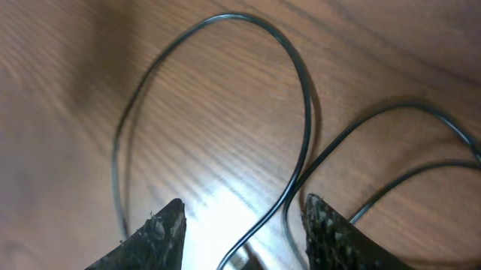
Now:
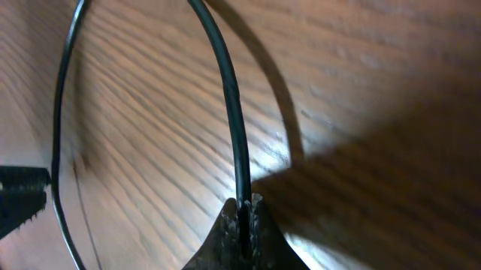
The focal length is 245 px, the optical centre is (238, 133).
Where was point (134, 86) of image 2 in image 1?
[164, 95]
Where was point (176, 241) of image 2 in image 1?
[176, 182]
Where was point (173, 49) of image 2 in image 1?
[192, 80]
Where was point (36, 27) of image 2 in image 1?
[89, 52]
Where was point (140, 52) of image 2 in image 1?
[171, 79]
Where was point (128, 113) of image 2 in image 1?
[156, 109]
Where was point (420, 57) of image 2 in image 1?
[286, 95]
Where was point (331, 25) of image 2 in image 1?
[260, 81]
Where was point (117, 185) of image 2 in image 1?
[136, 153]
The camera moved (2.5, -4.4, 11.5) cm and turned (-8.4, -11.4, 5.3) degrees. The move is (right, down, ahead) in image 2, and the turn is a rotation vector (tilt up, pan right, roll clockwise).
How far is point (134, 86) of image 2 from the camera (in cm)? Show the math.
Match in image 1: (164, 95)
Lens distortion: small
Without the rotation = (164, 95) rotated by (8.4, 11.4, -5.3) degrees = (209, 64)
Disparity in x = 209 − 134 = 75 px
Pixels from centre = 209 − 238 = -29 px
Depth = (focal length × move right − pixels from centre × move ahead) / disparity = (245 × 2.5 − (-29) × 11.5) / 75 = (612.5 − (-333.5)) / 75 = 946 / 75 = 12.6 cm
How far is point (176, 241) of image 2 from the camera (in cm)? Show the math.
Match in image 1: (176, 182)
Lens distortion: small
Without the rotation = (176, 182) rotated by (8.4, 11.4, -5.3) degrees = (230, 148)
Disparity in y = 148 − 241 = -93 px
Pixels from centre = 148 − 133 = 15 px
Depth = (focal length × move down − pixels from centre × move ahead) / disparity = (245 × (-4.4) − 15 × 11.5) / (-93) = (-1078 − 172.5) / (-93) = -1250.5 / (-93) = 13.4 cm
